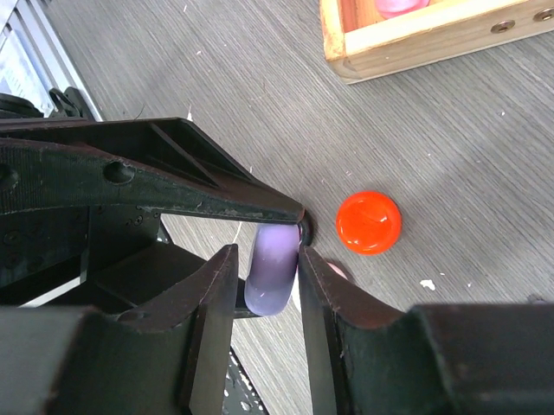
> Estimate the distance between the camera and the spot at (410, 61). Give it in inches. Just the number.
9.6
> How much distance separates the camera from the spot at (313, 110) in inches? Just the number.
11.6
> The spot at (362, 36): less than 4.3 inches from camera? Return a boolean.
False
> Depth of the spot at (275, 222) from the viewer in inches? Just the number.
5.9
